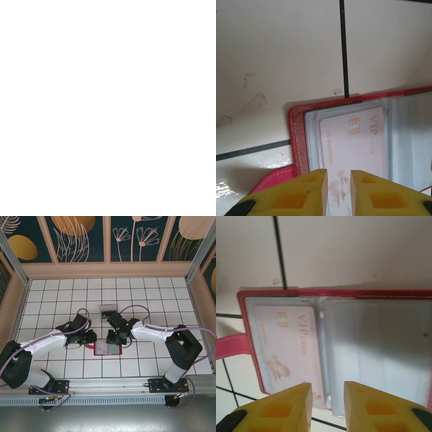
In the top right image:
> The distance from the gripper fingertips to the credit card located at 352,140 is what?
About 61 mm.
